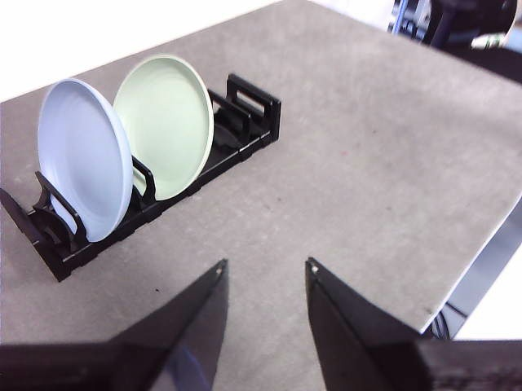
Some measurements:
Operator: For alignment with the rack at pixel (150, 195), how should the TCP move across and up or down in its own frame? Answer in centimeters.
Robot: left 16.1 cm, then down 10.7 cm
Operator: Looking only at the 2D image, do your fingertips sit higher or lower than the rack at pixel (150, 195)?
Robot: lower
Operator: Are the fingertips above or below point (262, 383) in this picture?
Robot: above
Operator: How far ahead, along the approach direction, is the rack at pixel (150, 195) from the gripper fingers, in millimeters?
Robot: ~364 mm
